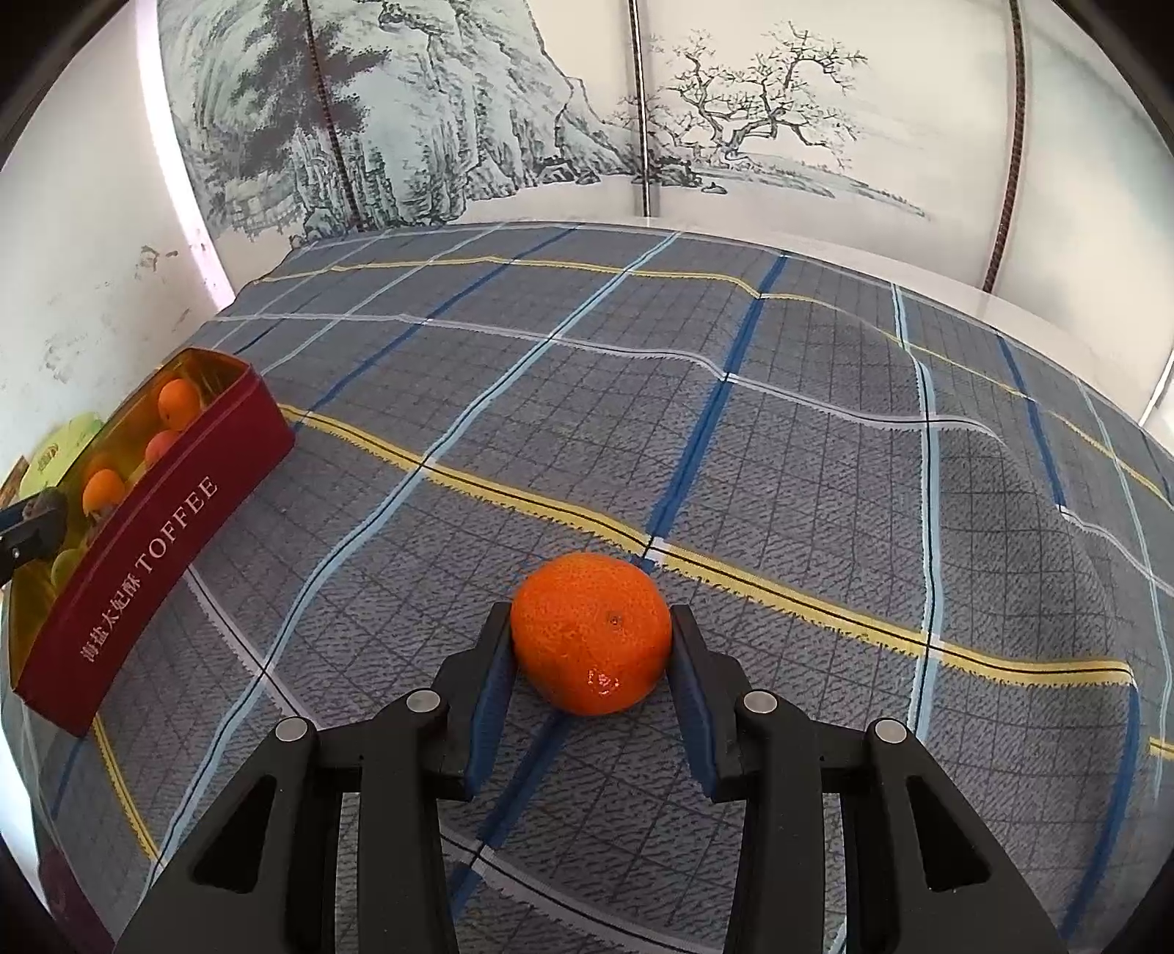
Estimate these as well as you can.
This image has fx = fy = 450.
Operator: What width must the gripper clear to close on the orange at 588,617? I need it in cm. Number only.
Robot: 3.7
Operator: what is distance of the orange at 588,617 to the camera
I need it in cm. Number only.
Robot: 9.9
